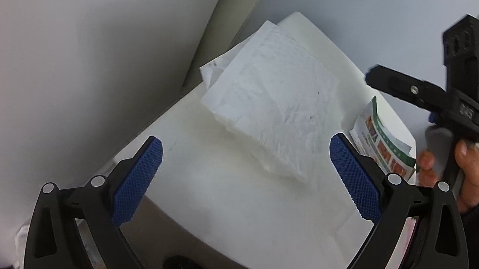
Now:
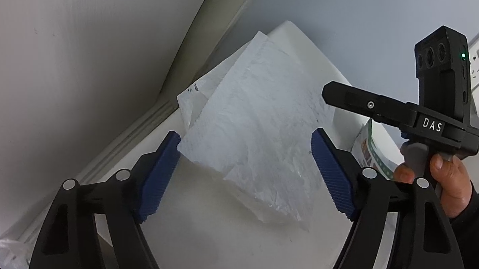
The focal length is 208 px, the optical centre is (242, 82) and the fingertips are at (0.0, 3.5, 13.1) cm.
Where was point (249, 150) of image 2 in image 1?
[258, 111]
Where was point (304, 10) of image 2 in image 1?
[311, 2]
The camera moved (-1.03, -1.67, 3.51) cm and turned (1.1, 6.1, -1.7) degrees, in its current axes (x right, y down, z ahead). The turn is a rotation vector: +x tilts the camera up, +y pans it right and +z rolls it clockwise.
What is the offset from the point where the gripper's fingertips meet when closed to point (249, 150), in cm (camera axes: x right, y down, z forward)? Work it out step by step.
Same point in image 1: (258, 111)
Lens distortion: small
With the camera's turn undone = (258, 111) rotated by (-1.1, -6.1, 1.7) degrees = (235, 115)
Shift in y = 115 - 150 = -35 px
Pixels from centre = 115 - 82 = 33 px
Depth = (focal length * move down - pixels from centre * move ahead) / shift = (208 * (-1.67) - 33 * 3.51) / (-35) = (-347.36 - 115.83) / (-35) = -463.19 / (-35) = 13.2 cm
Right of the camera = (x - centre x) * depth / focal length = (249 - 242) * 13.2 / 208 = 0.4 cm
Down from the camera = (y - centre y) * depth / focal length = (150 - 82) * 13.2 / 208 = 4.3 cm
From the fingertips = (right, down, depth) - fingertips = (0.4, 4.3, 13.2) - (0.0, 3.5, 13.1) = (0.4, 0.8, 0.1) cm
Would closing now pinch that exact spot? yes
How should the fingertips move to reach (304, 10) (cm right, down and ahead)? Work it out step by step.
Same point in image 1: (311, 2)
Lens distortion: too large to triangulate
Depth by eye ≈ 30.1 cm
Right of the camera ≈ 9.6 cm
Down from the camera ≈ -11.3 cm
From the fingertips = (right, down, depth) - fingertips = (9.6, -11.3, 30.1) - (0.0, 3.5, 13.1) = (9.6, -14.8, 17.0) cm
Would closing now pinch that exact spot? no
